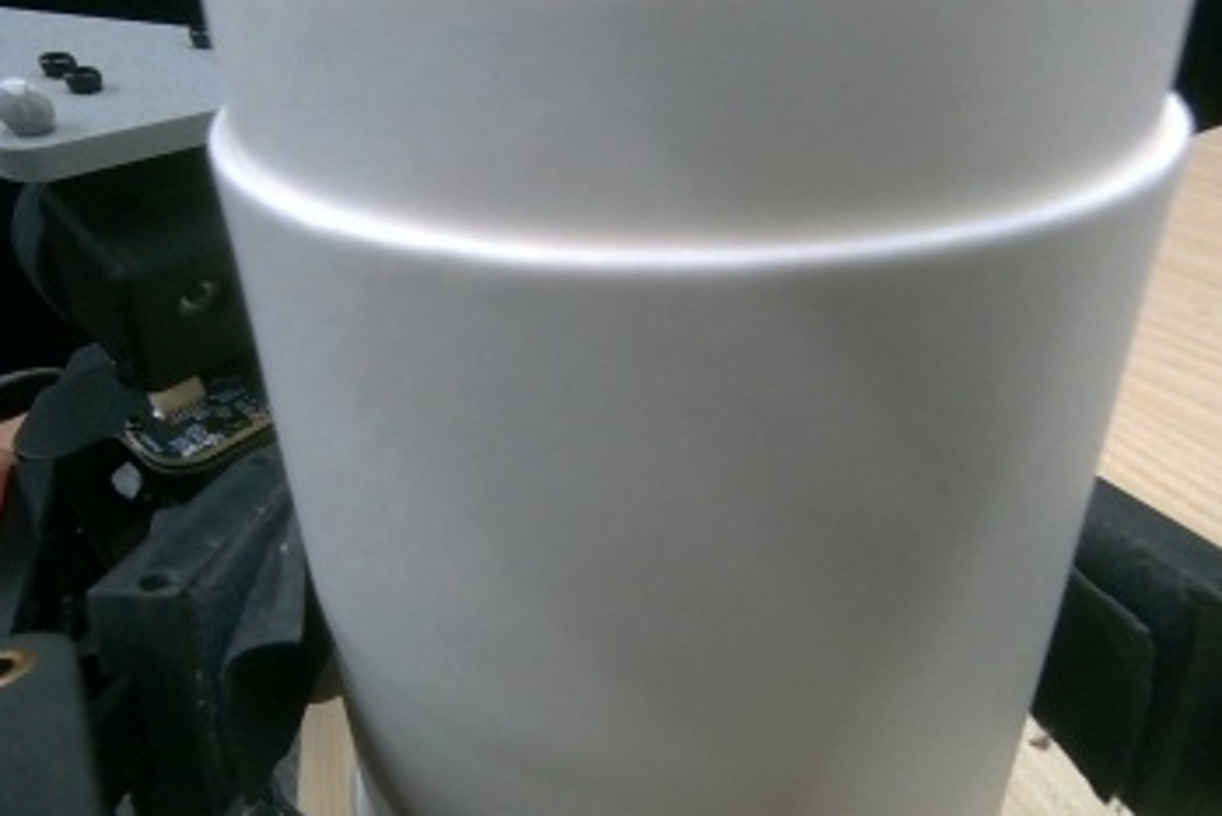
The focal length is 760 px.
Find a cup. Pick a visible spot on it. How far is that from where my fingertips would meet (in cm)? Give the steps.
Where the fingertips would meet: at (633, 464), depth ~ 11.2 cm
Cup: at (691, 457), depth ~ 4.5 cm
Forward = object depth - fingertip depth = 4.5 - 11.2 = -6.7 cm
Right of the fingertips ~ -0.2 cm
Down from the fingertips ~ -0.4 cm
Distance = sqrt(forward**2 + right**2 + down**2) = sqrt((-6.7)**2 + (-0.2)**2 + (-0.4)**2) = 6.7 cm
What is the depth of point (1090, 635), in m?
0.072
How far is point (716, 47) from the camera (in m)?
0.037
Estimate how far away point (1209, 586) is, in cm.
6.4
